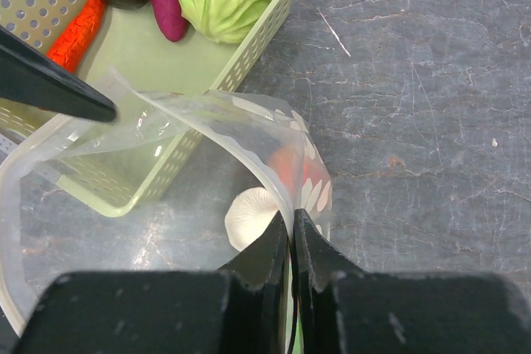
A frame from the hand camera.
in the photo, which way should the gripper shift sideways to get out of the way of the cabbage located at (x=223, y=15)? -> right
Would moving right or moving left take the gripper toward the basket located at (x=243, y=62)? -> left
Moving the gripper 30 cm ahead, are its fingertips left short of the basket located at (x=243, y=62)? Write 1 for yes and 0 for no. -> 0
